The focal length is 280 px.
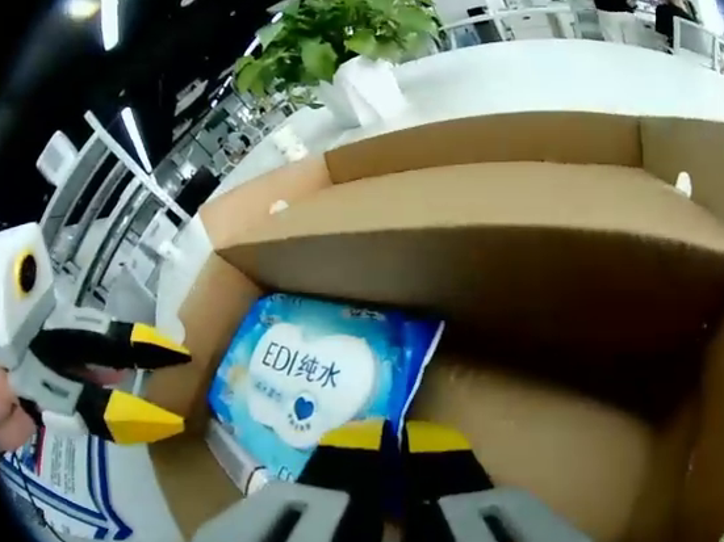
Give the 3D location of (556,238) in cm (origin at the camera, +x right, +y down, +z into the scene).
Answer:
(5.5, -1.0, 6.5)

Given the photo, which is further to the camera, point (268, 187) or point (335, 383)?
point (268, 187)

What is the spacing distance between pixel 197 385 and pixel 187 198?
97.85 inches

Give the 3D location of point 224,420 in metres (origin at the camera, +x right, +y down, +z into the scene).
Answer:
(-0.107, 0.108, 0.168)

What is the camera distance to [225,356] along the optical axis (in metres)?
0.199

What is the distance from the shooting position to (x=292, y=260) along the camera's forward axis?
0.156 metres

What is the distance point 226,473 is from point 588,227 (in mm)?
232

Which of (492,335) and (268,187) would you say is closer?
(492,335)

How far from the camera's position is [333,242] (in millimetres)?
120

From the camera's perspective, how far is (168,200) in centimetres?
152.0

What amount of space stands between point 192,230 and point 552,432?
1.191m

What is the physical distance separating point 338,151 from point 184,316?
0.699 ft

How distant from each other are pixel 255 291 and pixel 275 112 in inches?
232.68

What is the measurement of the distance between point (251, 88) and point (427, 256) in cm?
50.3

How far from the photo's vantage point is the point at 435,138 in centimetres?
21.2

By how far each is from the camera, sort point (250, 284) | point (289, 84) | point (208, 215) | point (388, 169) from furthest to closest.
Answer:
point (289, 84)
point (388, 169)
point (250, 284)
point (208, 215)

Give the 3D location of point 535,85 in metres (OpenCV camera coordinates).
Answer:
(0.247, -0.290, 0.288)

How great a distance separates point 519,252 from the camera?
0.252ft

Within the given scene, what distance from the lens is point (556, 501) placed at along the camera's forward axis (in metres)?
0.067

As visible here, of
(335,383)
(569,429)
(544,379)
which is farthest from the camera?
(335,383)

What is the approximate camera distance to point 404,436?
96 millimetres

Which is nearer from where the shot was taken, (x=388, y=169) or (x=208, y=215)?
(x=208, y=215)

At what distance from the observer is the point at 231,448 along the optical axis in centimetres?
14.9
